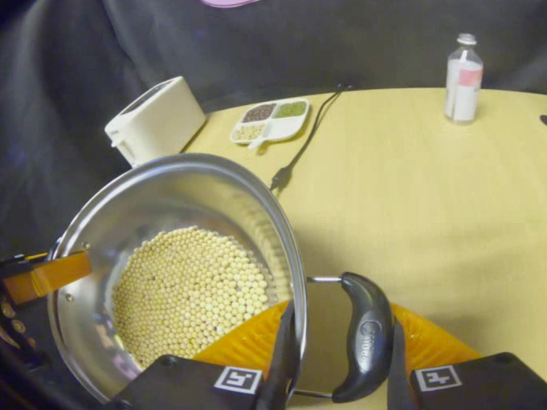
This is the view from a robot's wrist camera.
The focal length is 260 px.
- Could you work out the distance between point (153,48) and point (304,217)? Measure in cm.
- 63.3 cm
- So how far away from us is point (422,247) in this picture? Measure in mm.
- 255 mm
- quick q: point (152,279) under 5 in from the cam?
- nope
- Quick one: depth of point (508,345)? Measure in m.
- 0.139 m
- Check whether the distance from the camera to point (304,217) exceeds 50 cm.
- nope
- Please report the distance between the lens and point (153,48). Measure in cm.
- 50.4 cm
